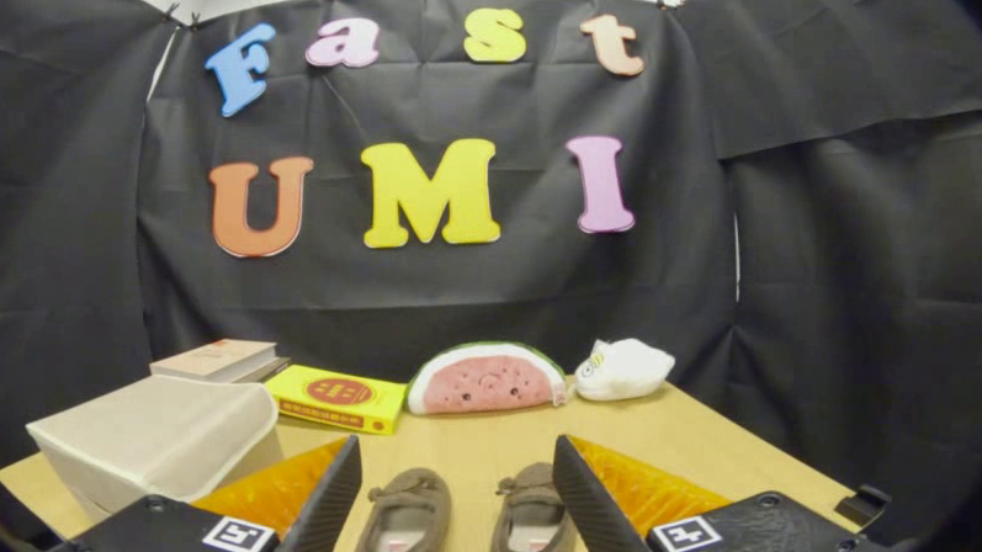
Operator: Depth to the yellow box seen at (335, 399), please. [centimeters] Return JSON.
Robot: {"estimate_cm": 65.2}
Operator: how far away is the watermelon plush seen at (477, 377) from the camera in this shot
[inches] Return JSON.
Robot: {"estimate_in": 27.4}
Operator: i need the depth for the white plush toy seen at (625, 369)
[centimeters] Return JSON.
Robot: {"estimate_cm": 68.5}
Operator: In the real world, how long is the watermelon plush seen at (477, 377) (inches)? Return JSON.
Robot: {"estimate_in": 11.2}
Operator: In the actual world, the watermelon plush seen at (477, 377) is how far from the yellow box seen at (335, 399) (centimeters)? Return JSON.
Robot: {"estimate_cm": 26.4}
